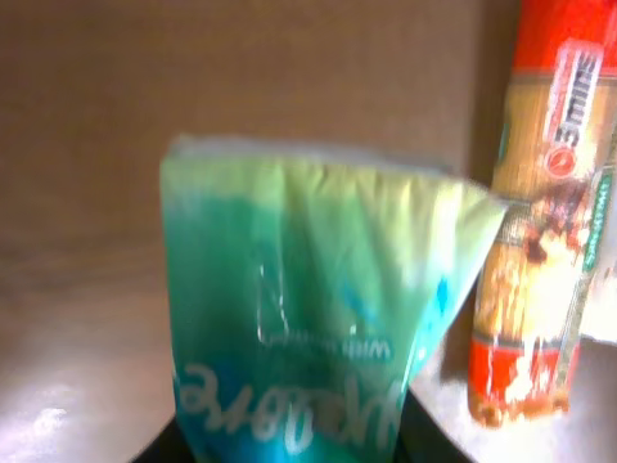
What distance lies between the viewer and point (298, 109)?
0.887ft

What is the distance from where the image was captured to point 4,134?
247mm

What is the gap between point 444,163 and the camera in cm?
29.3

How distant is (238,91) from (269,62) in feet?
0.087

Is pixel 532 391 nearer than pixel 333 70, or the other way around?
pixel 333 70

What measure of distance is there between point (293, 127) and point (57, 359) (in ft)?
0.746

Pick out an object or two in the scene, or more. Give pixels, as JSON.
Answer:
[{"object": "pouch", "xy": [304, 323]}]

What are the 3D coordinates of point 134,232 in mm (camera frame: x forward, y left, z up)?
(273, 114, 0)

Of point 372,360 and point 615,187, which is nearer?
point 372,360

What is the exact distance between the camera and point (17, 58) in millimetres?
239

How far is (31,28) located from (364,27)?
197 mm

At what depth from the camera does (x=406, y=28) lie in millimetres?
268

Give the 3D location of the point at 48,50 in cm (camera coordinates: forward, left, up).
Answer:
(24.1, 15.2, 10.6)

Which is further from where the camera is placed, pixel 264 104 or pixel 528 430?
pixel 528 430

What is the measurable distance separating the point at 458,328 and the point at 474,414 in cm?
6.7

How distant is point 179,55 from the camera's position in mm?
252

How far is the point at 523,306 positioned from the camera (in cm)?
29.2

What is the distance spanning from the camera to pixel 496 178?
0.931ft
